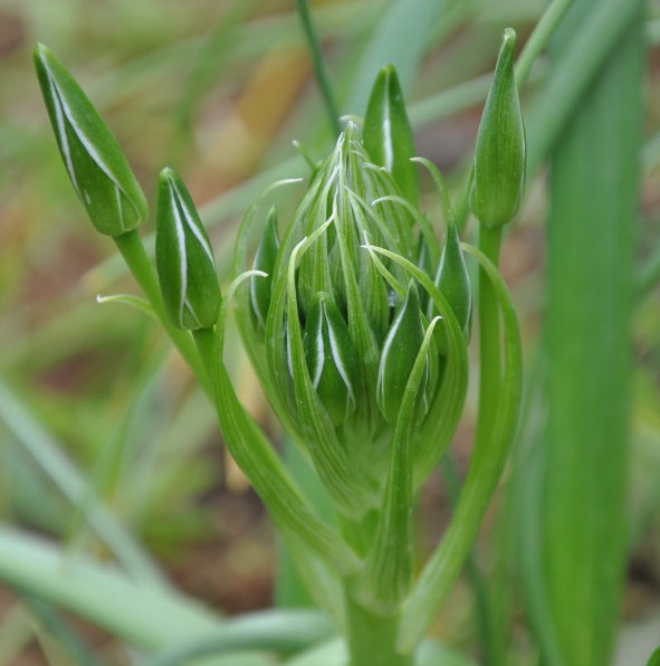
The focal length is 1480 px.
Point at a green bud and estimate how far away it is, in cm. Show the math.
Pixel: (499, 144)
Endpoints: (493, 227), (508, 28)
Apparent size = √((508 - 493)² + (227 - 28)²) = 200 px
Actual size ≈ 1.8 cm
Depth = focal length · actual size / apparent size = 1480 · 1.8 / 200 = 13.3 cm
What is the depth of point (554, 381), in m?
0.18
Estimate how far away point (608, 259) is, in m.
0.18
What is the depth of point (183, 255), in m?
0.13
